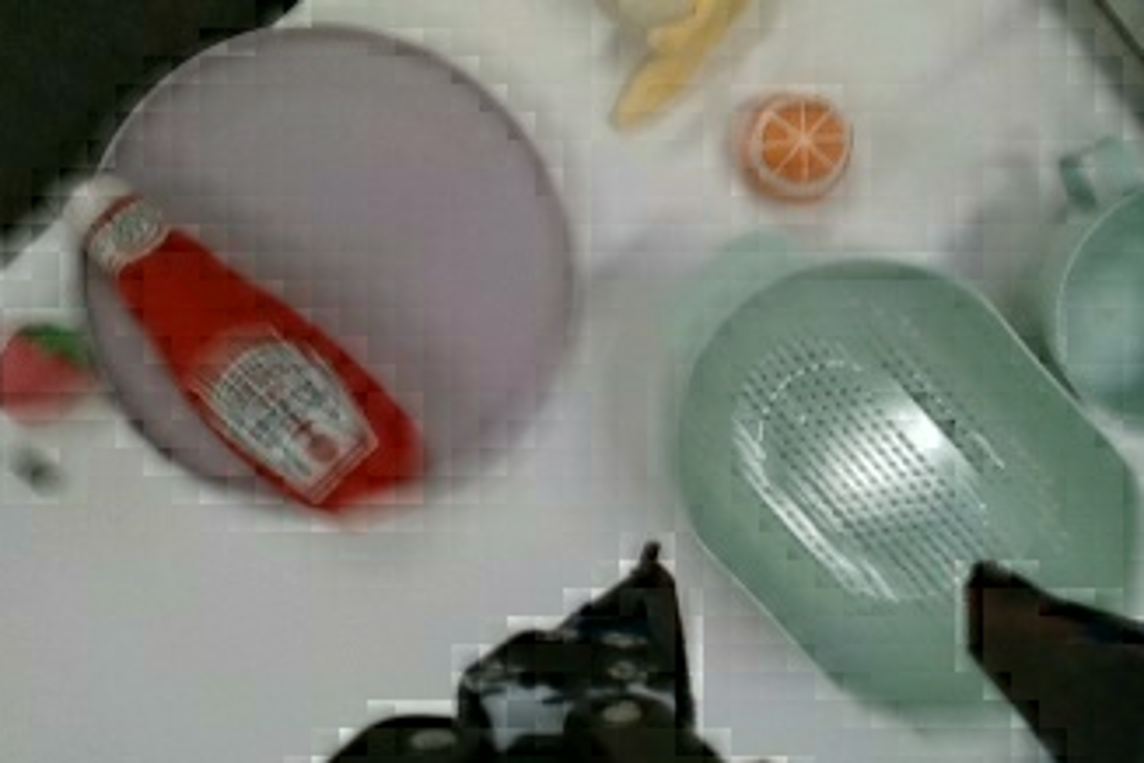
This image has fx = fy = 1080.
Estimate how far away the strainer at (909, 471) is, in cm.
52.7
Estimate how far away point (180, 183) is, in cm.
54.9
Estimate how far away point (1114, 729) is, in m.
0.135
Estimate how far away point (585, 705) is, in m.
0.111
